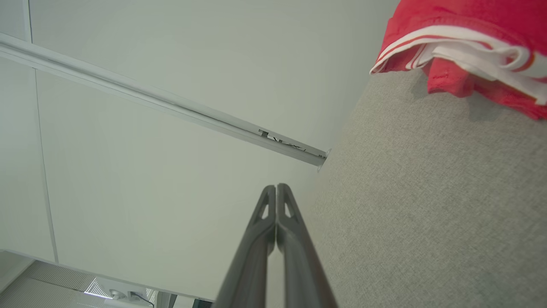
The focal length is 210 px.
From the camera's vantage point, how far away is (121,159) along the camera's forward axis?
803 millimetres

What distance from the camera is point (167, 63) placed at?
65.3cm

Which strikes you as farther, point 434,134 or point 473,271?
point 434,134

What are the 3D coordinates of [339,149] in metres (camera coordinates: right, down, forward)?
(0.130, -0.041, 0.407)

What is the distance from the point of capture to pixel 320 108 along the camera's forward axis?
2.357 ft

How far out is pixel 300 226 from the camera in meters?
0.076

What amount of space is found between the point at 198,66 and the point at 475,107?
2.255 feet

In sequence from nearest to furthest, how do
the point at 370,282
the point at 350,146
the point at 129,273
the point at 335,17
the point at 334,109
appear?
the point at 370,282
the point at 350,146
the point at 335,17
the point at 334,109
the point at 129,273

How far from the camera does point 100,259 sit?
1.041 metres

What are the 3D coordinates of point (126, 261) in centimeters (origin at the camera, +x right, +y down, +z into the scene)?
(-73.4, 46.1, 104.7)

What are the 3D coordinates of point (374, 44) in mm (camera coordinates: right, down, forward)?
(312, -382, 630)

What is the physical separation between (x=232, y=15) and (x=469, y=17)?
62.6 centimetres

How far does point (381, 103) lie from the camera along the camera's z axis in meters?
0.311

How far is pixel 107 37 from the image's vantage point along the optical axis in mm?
617

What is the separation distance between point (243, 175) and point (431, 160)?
2.291 feet

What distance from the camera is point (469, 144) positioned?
0.535 feet

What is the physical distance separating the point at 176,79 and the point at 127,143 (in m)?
0.312

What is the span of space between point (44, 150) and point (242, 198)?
0.788m

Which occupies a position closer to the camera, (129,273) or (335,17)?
(335,17)

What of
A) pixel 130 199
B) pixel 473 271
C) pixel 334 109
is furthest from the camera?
pixel 130 199

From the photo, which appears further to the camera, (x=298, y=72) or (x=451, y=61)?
(x=298, y=72)

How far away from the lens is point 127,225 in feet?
3.093

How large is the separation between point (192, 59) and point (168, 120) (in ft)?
0.737
